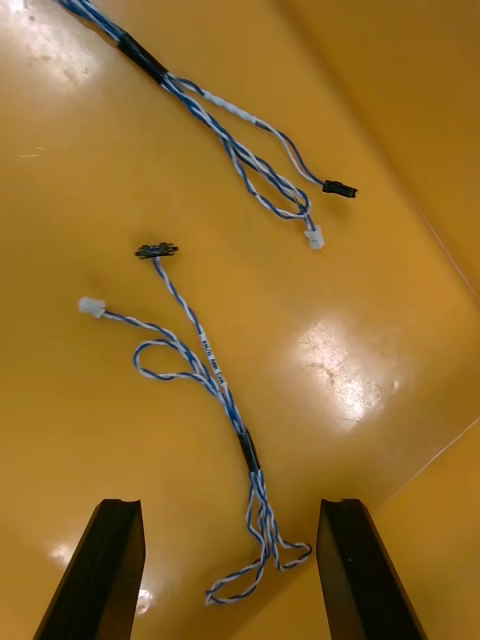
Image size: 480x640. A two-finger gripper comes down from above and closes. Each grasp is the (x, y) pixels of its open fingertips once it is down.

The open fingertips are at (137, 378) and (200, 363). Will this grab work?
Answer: No

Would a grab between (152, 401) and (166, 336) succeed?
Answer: Yes

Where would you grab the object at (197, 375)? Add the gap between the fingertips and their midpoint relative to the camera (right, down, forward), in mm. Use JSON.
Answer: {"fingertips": [[164, 401], [174, 340]], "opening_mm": 26, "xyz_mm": [-25, 21, 158]}

